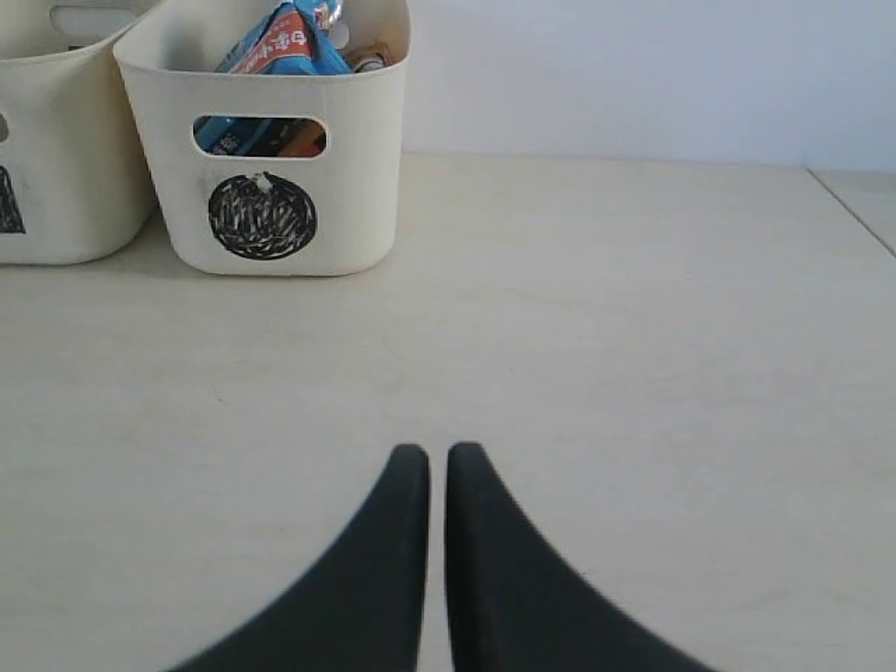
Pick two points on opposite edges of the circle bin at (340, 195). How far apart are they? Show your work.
Actual size ≈ 15.6 cm
Edges: (142, 137), (401, 137)
Apparent size = 401 − 142 = 259 px
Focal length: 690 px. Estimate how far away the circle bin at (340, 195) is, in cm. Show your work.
Distance from the camera = focal length × actual size / apparent size = 690 × 15.6 / 259 = 41.6 cm
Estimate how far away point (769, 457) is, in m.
0.36
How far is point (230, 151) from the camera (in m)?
0.47
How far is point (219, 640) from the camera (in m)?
0.27
